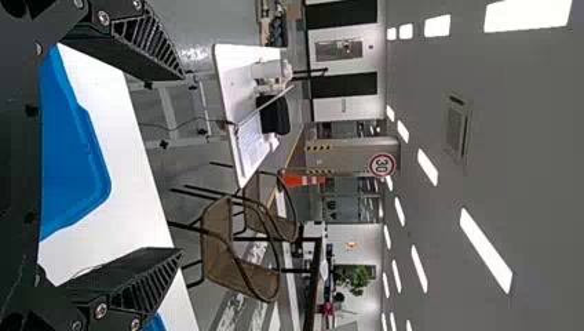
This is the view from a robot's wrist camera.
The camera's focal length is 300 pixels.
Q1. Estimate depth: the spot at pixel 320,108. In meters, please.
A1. 9.74m

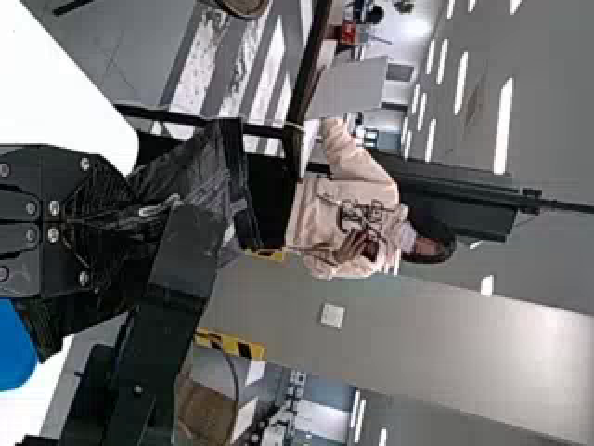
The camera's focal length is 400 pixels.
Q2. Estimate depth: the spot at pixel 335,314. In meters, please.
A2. 2.49m

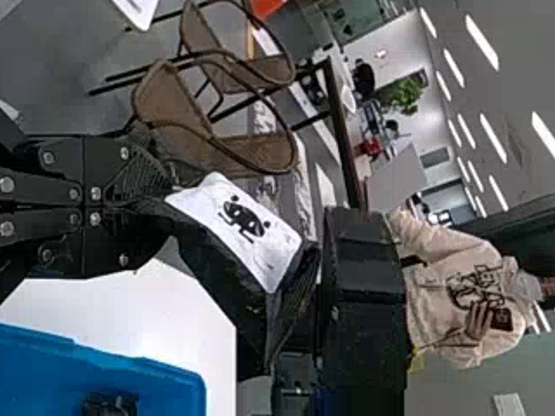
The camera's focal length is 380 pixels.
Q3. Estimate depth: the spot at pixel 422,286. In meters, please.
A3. 1.55m

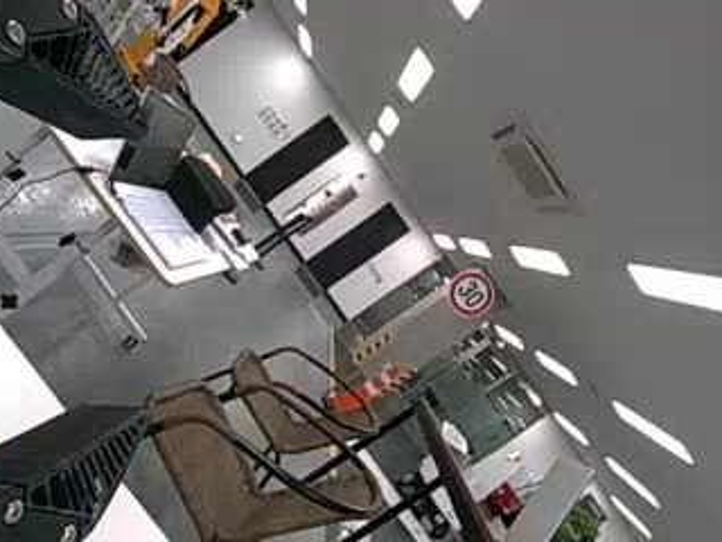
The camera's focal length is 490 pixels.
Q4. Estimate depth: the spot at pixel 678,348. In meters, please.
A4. 4.06m

